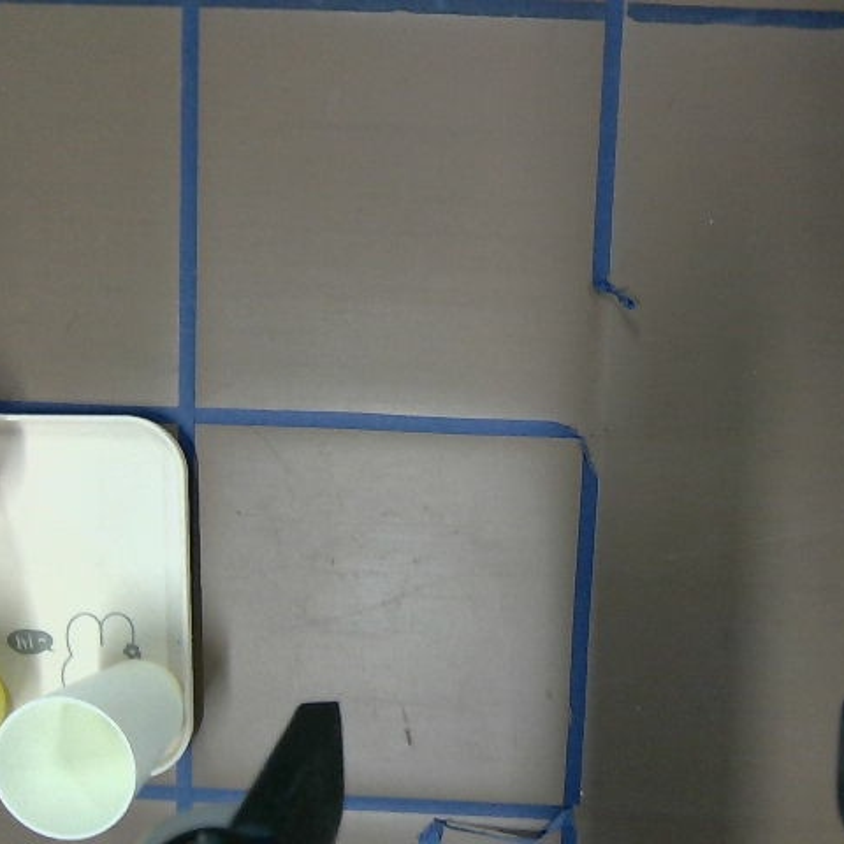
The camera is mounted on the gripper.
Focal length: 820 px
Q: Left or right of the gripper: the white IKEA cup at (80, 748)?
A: Measured against the claw, the white IKEA cup at (80, 748) lies left.
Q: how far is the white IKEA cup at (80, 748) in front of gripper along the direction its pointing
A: The axial distance from the jaws to the white IKEA cup at (80, 748) is 0.303m.
